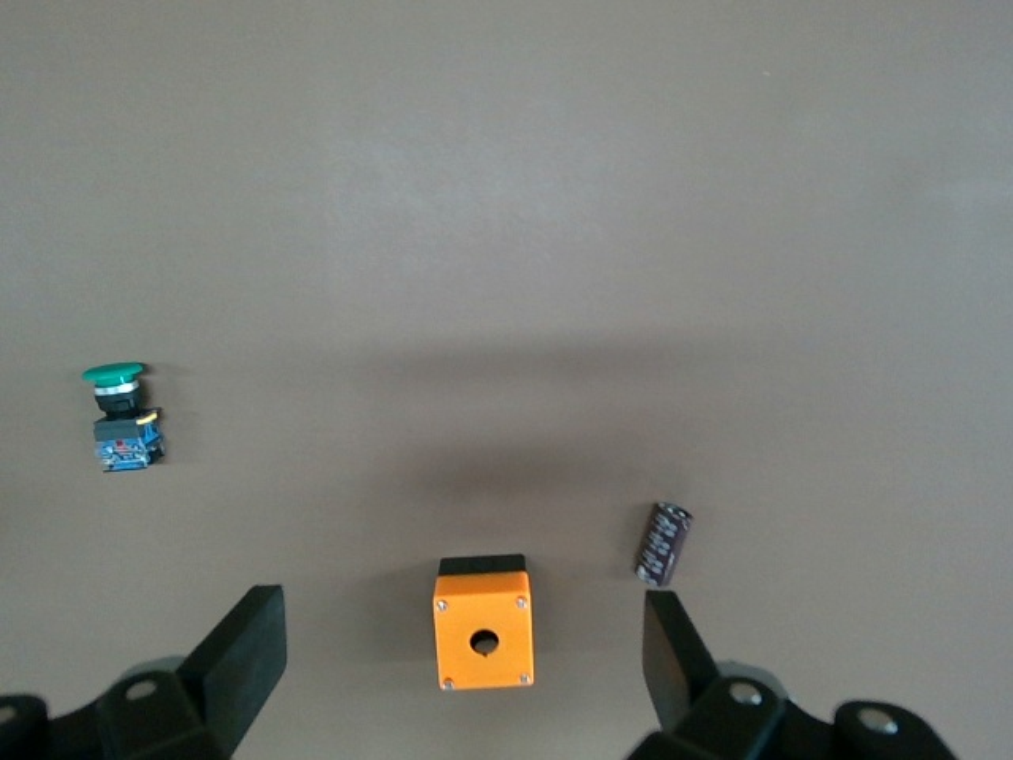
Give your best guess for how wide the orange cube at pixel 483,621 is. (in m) 0.073 m
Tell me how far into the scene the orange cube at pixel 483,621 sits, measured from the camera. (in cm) 45.3 cm
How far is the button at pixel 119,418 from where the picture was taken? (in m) 0.453 m
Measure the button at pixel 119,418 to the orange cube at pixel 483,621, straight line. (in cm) 31.0 cm
